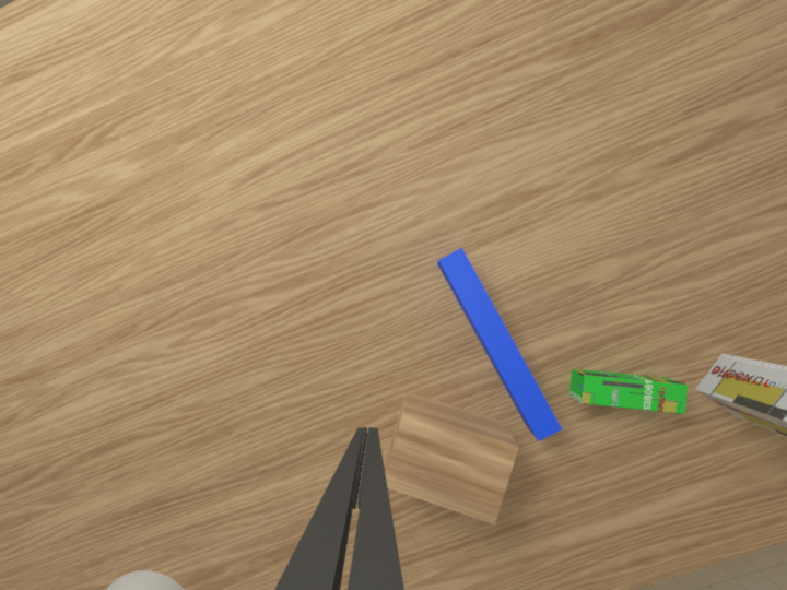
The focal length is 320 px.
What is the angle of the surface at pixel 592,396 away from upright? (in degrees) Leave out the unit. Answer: 90
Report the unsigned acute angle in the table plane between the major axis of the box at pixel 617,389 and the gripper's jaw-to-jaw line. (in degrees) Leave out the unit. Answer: 4
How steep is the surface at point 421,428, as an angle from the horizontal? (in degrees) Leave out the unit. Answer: 0
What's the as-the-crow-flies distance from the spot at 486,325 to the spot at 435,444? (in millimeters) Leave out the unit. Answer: 83
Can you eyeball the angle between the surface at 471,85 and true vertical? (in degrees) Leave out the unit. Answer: 90
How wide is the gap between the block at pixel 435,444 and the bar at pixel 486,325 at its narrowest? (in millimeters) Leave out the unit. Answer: 14
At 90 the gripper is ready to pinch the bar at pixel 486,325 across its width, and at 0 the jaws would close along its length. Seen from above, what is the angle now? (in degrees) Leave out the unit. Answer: 61
